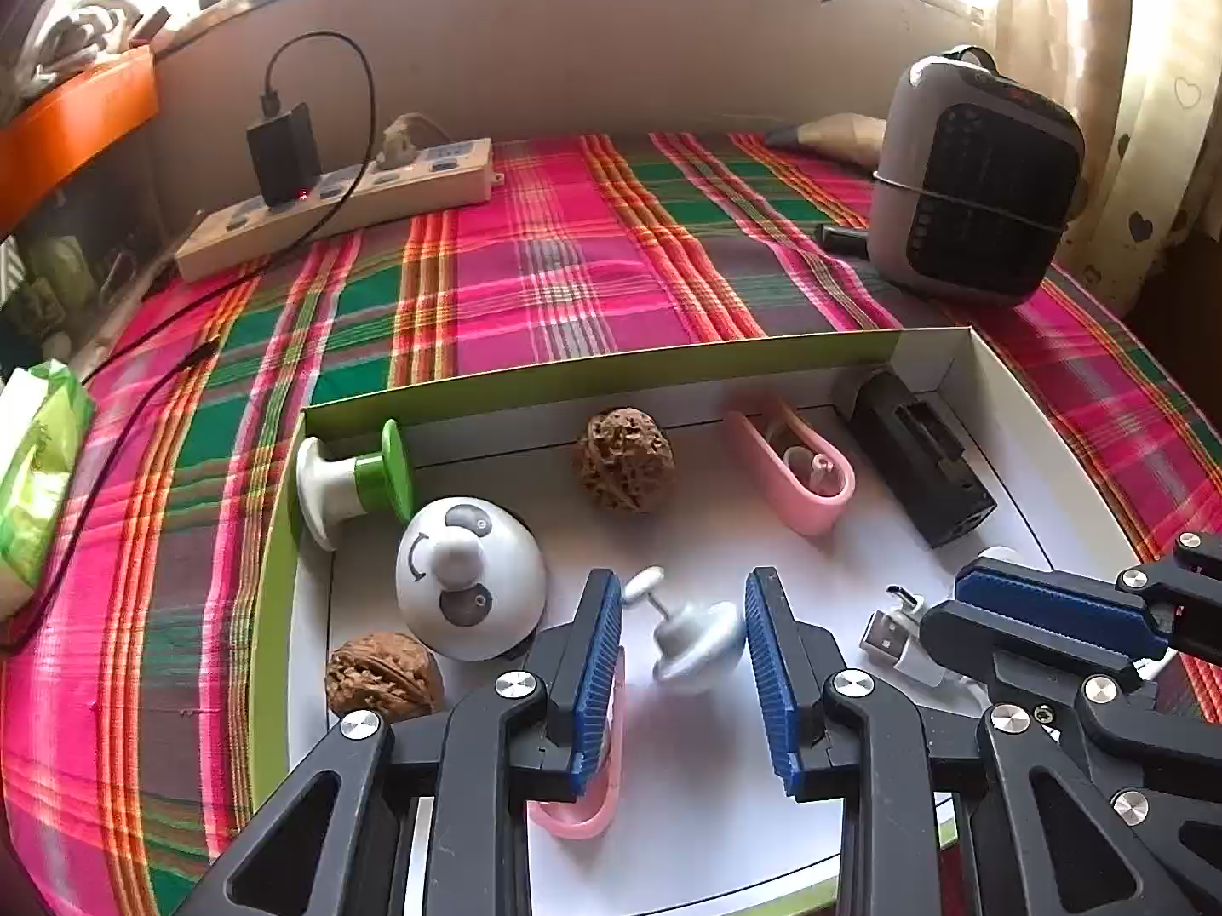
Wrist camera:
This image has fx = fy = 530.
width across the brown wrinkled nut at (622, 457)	2.6 cm
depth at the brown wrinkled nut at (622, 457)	13.7 cm
